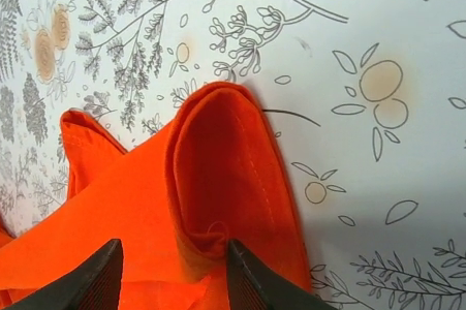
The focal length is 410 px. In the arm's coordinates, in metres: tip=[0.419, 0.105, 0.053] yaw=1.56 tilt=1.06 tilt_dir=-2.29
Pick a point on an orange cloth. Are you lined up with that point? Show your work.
Orange cloth: at (205, 183)
Spot straight below the gripper: (190, 243)
Gap right in the picture ~ -0.008 m (measured parallel to the ground, though from here the point appears right of the landing spot)
Gap up in the picture ~ 0.019 m
Picture right, in the arm's axes = (cos(yaw), sin(yaw)) = (cos(1.56), sin(1.56)) = (0.011, 1.000)
Picture up, in the arm's axes = (-sin(yaw), cos(yaw)) = (-1.000, 0.011)
Move = gap right * picture right + gap up * picture up = -0.008 * (0.011, 1.000) + 0.019 * (-1.000, 0.011) = (-0.019, -0.008) m
New position = tip + move = (0.419, 0.105) + (-0.019, -0.008) = (0.400, 0.097) m
Distance to move = sqrt((-0.019)**2 + (-0.008)**2) = 0.021 m
Lined up (within 0.02 m)? 0.021 >= 0.02, so no
